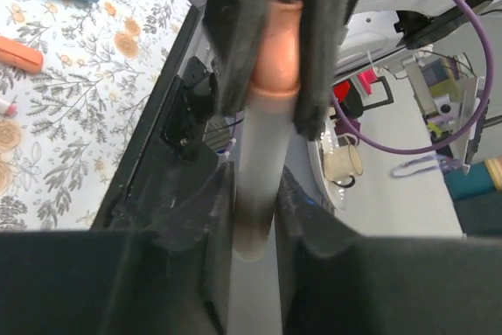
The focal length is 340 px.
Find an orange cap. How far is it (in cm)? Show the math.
Location: (12, 52)
Edges: (14, 65), (22, 44)
Span in pixels = √((22 − 14)² + (65 − 44)²) = 22 px
Actual span ≈ 2.3 cm
Depth = focal length × actual span / span in pixels = 340 × 2.3 / 22 = 35.5 cm
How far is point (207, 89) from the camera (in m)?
0.524
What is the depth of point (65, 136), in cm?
36.3
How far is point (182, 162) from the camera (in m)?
0.500
